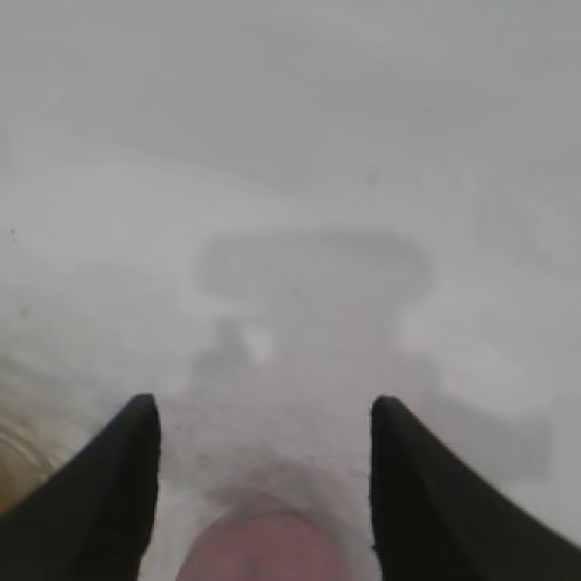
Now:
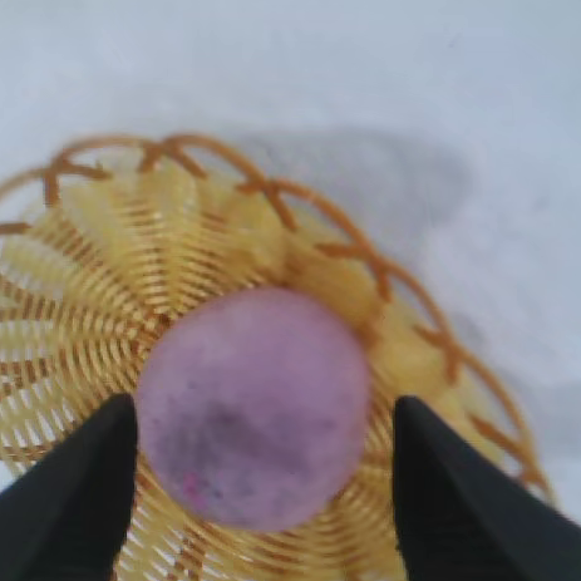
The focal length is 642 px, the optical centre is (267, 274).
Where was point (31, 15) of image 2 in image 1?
out of view
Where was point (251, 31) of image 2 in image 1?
out of view
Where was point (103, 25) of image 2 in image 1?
out of view
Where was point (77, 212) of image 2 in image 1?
out of view
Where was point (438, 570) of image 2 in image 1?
on the gripper
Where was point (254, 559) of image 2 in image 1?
out of view
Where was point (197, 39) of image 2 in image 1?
out of view
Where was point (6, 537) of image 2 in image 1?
on the gripper
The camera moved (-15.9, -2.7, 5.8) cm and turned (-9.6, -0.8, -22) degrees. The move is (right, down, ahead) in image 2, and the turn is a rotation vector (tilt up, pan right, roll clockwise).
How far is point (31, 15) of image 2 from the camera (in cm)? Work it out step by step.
In image 1: out of view, so can't triangulate
Depth by eye ~ 19.7 cm
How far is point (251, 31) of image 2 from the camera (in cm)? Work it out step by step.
In image 1: out of view, so can't triangulate
Depth by eye ~ 19.0 cm
